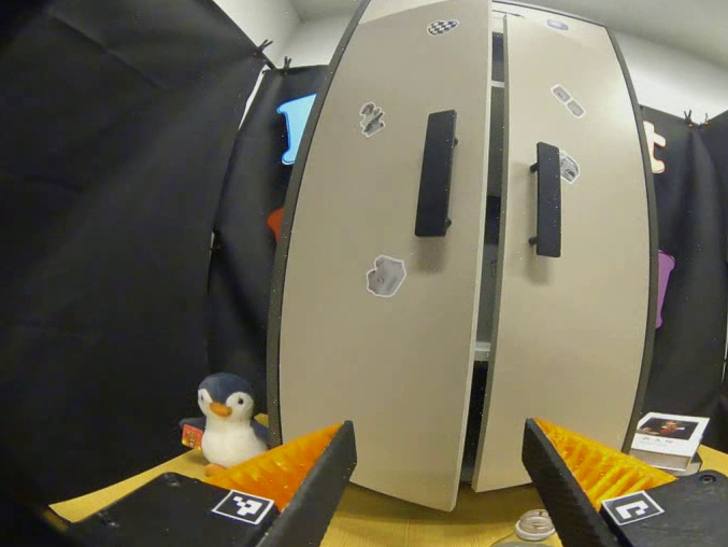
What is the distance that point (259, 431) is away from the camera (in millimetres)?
576

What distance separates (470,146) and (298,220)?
23.6cm

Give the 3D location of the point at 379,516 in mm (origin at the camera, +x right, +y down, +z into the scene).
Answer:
(-9, 419, 413)

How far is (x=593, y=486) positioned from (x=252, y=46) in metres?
1.43

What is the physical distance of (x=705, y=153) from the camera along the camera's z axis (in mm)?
687

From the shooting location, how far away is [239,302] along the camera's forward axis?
1.06 m

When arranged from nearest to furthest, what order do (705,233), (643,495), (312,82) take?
(643,495) → (705,233) → (312,82)

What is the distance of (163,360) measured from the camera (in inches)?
32.40

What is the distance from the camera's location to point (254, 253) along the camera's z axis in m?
1.08

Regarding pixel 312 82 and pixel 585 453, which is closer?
pixel 585 453

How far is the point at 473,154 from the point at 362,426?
0.35 m

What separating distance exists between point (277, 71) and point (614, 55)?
1212mm

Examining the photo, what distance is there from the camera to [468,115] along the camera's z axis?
0.33 m

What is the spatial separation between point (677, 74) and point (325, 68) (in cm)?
152.9

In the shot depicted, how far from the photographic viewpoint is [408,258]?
34.8 centimetres

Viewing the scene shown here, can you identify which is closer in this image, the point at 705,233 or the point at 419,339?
the point at 419,339

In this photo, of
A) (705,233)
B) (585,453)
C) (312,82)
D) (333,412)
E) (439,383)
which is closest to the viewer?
(585,453)

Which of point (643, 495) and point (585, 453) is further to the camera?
point (585, 453)

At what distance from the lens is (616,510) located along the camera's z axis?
0.161 feet

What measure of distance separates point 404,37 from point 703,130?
123.5 cm

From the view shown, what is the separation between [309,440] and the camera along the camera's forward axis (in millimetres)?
127

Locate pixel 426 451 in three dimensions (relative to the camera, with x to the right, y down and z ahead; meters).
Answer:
(0.054, 0.210, 0.316)

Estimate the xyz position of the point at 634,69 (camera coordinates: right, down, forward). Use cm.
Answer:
(100.2, -97.0, 83.5)
